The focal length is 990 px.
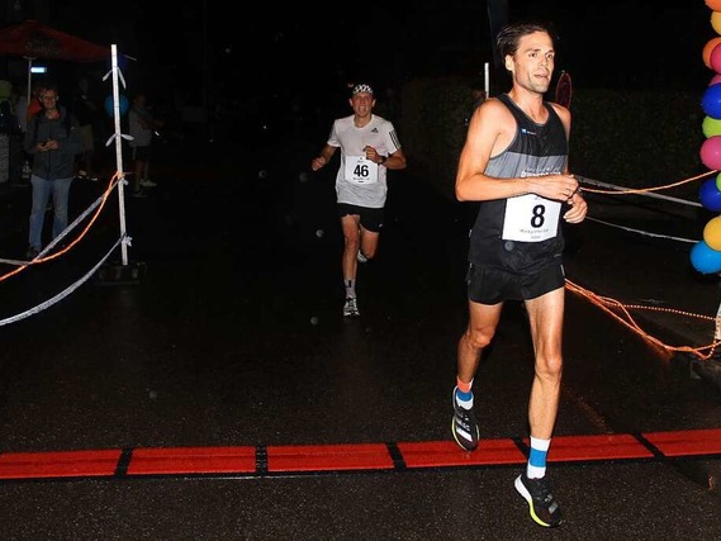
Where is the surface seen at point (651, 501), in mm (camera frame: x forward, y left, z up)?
(4755, -1399, -1107)

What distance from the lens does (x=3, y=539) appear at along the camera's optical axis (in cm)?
429

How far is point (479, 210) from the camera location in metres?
4.88

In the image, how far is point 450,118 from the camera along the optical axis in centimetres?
1930

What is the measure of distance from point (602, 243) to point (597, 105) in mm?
5523

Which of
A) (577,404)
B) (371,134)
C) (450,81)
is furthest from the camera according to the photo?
(450,81)

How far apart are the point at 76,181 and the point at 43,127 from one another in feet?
33.4

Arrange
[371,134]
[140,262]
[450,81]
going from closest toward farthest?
[371,134], [140,262], [450,81]

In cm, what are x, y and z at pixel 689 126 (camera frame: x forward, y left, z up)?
(1764, -587, 257)

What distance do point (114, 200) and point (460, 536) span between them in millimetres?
15388

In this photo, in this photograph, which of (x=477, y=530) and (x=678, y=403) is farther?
(x=678, y=403)

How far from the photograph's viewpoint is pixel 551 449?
5.45 m

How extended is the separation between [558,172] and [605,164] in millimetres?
13647

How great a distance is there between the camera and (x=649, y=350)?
771 cm

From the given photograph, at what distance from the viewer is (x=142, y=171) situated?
68.6 ft

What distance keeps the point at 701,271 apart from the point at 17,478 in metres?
4.47

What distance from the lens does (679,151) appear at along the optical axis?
1768cm

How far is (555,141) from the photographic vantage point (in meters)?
4.73

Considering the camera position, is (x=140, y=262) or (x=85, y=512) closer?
(x=85, y=512)

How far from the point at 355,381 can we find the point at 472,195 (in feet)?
8.35

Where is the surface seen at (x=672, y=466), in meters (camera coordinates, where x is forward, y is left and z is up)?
(5.18, -1.63, -1.03)

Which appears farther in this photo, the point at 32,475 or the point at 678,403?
the point at 678,403

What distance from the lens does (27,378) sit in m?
6.80
